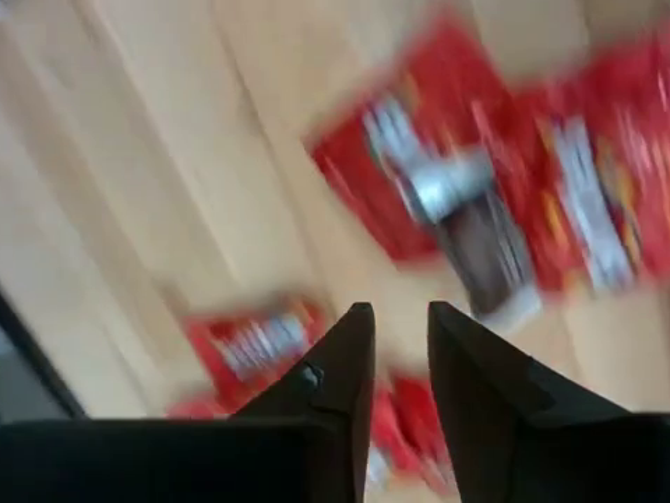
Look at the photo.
Query: Give the 3D distance separating the red candies @ 553,182 and the spot at pixel 415,243. Reply in plain English.
Result: Just about 2.2 inches.
Query: Along the viewing direction, how far away is the red candies @ 553,182? Reply in plain English.
Result: About 6.0 inches.
Query: What's the distance from my viewpoint to the spot at pixel 528,267? Reply in plain English.
Result: Close to 6.6 inches.
